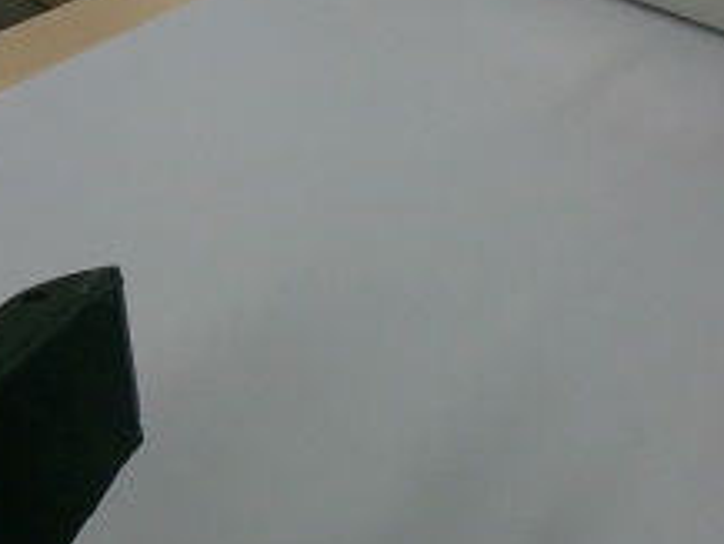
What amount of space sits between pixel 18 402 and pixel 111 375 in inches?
0.65

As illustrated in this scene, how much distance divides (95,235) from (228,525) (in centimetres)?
13.5

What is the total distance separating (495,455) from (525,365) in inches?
1.36

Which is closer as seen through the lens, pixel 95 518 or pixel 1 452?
pixel 1 452

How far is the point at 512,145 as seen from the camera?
0.313 metres

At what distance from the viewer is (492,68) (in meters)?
0.356

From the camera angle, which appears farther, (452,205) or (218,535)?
(452,205)

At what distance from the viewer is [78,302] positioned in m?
0.083

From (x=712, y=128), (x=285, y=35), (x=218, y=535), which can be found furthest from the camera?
(x=285, y=35)

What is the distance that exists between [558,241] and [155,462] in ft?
0.524

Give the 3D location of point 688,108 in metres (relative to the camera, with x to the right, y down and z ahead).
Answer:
(0.153, -0.076, 0.325)

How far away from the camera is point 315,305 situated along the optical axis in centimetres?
25.7

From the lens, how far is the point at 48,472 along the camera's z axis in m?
0.078

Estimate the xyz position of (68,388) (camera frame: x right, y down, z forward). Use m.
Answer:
(-0.031, 0.012, 0.080)

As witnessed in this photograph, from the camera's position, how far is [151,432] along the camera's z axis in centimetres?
22.7

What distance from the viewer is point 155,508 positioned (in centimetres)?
21.0

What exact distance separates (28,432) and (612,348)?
7.89 inches

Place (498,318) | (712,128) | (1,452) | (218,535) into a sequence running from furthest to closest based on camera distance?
(712,128)
(498,318)
(218,535)
(1,452)

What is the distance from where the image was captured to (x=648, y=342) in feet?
0.782

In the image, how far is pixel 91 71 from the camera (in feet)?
1.210

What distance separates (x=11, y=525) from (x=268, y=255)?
8.07 inches

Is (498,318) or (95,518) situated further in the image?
(498,318)

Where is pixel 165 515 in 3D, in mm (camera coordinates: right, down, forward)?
(-54, 67, 209)
